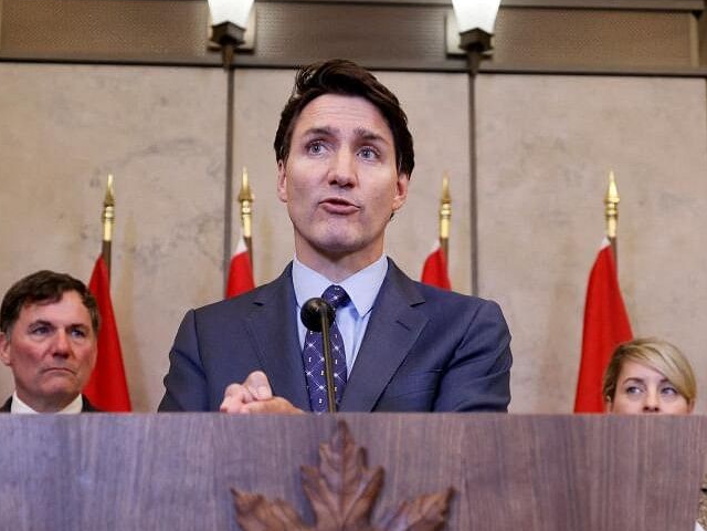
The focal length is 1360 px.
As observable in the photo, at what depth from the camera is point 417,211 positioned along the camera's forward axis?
14.4 feet

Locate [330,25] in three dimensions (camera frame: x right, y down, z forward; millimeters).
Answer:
(-76, -804, 4612)

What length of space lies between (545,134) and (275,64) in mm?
916

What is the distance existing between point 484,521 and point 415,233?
305 centimetres

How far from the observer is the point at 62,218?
4.33m

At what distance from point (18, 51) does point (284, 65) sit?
2.86ft

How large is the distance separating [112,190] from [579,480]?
3.03 meters

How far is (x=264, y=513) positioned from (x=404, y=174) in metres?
0.92

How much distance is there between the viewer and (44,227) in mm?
4317

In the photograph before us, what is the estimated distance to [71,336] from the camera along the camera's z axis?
10.5ft

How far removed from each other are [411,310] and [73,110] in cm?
275

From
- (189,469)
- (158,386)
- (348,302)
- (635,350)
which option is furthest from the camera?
(158,386)

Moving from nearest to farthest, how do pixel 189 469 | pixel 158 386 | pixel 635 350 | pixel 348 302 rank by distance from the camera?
pixel 189 469, pixel 348 302, pixel 635 350, pixel 158 386

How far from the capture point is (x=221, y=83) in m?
4.47

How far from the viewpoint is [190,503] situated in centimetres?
131

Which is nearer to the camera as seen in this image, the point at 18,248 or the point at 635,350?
the point at 635,350

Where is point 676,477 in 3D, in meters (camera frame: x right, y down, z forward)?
(0.32, 0.21, 1.35)

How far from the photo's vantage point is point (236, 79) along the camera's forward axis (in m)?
4.48

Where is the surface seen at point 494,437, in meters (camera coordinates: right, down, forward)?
(0.14, 0.17, 1.34)

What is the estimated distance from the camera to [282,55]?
4518 mm

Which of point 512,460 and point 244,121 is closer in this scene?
point 512,460

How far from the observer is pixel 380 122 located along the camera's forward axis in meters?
2.01

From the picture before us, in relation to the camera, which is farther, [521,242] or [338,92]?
[521,242]
